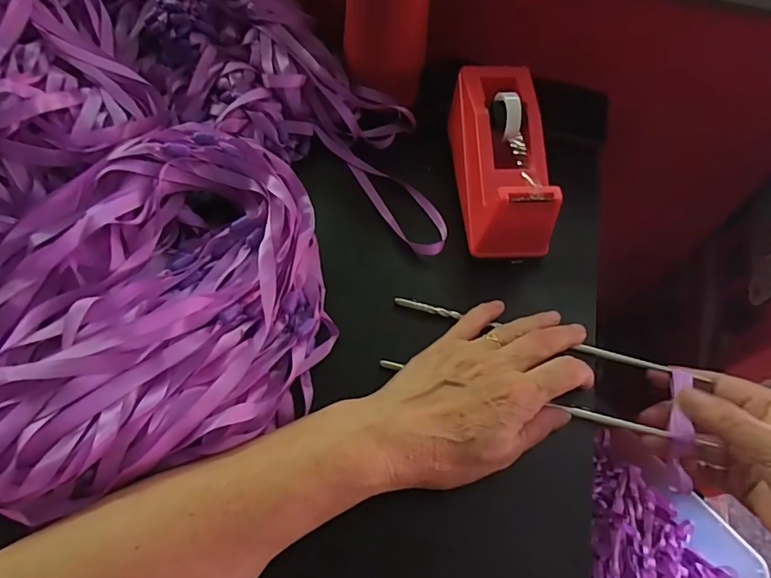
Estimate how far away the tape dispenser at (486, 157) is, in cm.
39.0
